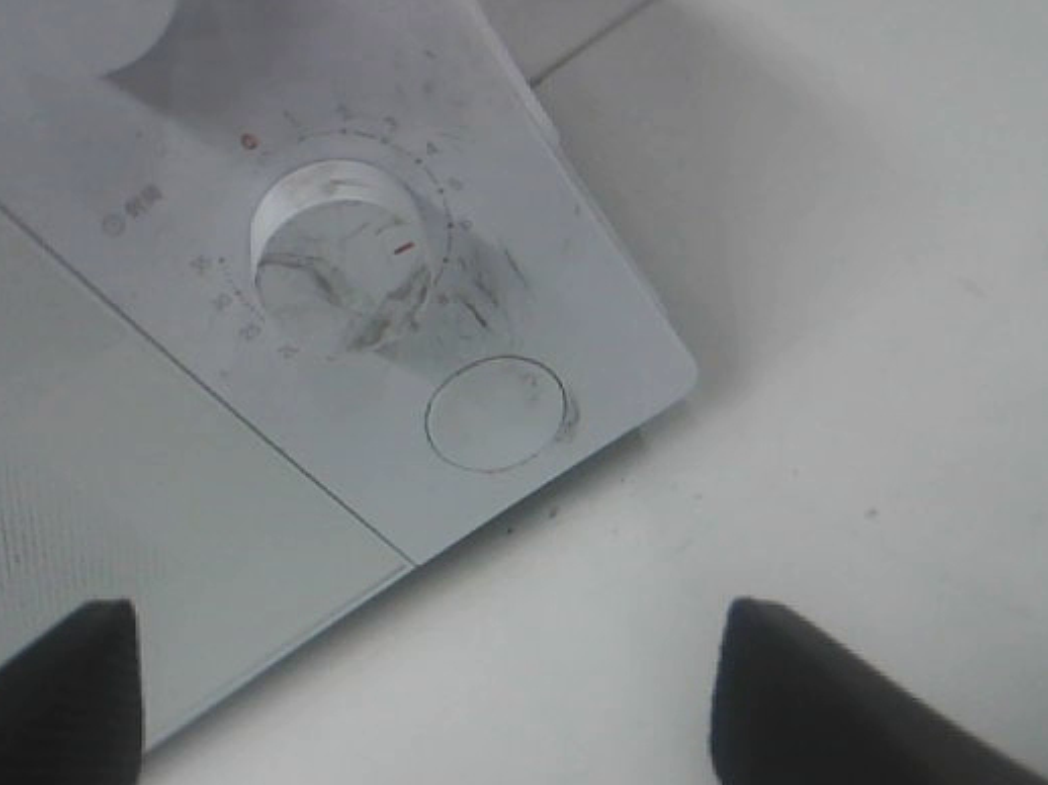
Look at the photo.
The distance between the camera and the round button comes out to 10 inches.
